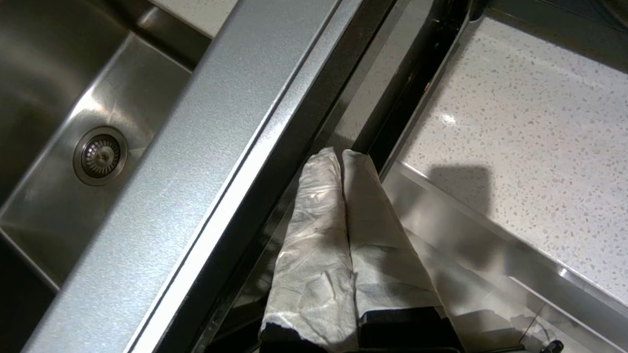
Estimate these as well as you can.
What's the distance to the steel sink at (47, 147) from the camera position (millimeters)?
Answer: 621
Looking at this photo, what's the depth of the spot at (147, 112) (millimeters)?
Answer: 613
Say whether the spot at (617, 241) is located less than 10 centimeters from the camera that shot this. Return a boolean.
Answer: False
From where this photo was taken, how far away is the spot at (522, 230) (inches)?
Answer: 13.0
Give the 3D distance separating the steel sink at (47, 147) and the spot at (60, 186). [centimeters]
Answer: 7.2
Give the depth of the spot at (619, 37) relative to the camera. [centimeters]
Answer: 31.8
